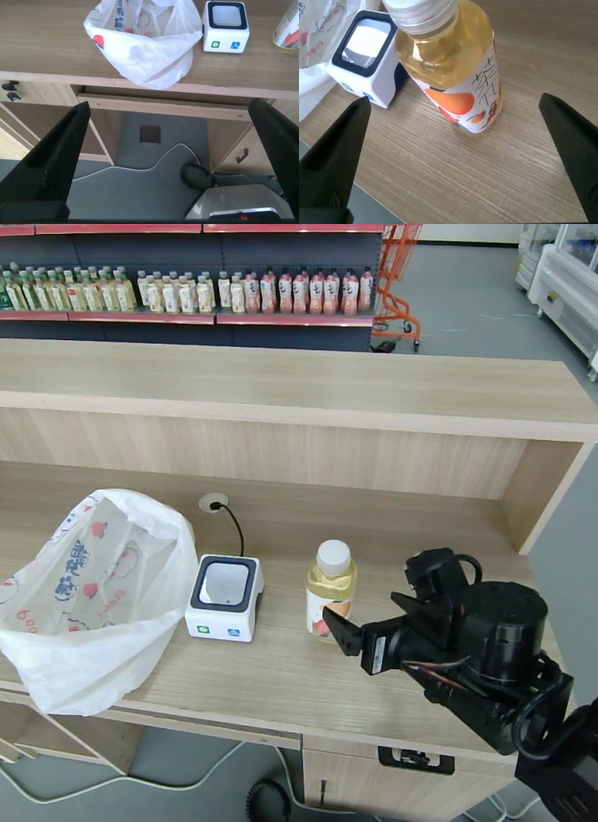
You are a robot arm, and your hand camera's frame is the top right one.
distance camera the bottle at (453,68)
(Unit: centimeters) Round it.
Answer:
14 centimeters or so.
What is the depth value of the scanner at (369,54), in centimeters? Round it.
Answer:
Estimated at 28 centimeters.
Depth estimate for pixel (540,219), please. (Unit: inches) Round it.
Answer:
The depth is 8 inches.
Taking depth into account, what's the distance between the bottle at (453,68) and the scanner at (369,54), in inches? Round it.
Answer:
Approximately 7 inches.
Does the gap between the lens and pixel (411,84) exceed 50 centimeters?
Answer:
No.
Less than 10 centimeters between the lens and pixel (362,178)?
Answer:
No.
